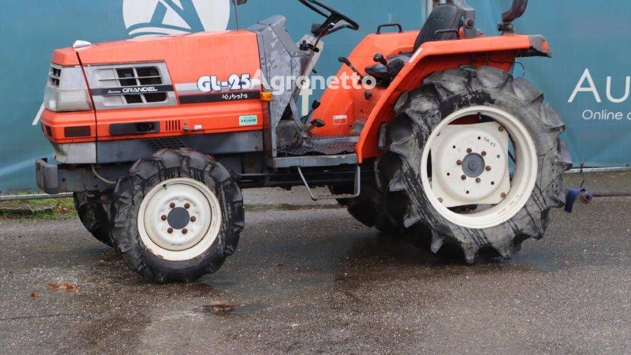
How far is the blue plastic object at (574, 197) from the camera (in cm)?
570.7
